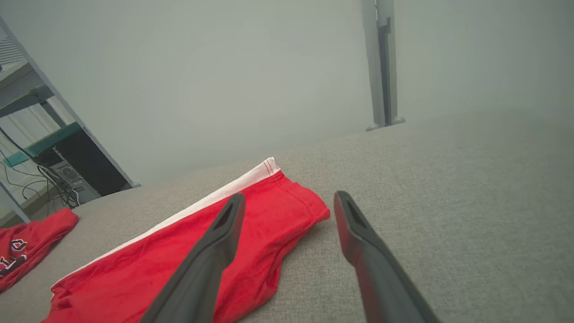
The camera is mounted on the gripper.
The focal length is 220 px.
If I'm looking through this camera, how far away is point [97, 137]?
About 77.6 cm
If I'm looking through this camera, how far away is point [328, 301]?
About 17.0 cm
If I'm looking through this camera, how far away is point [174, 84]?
About 64.4 cm
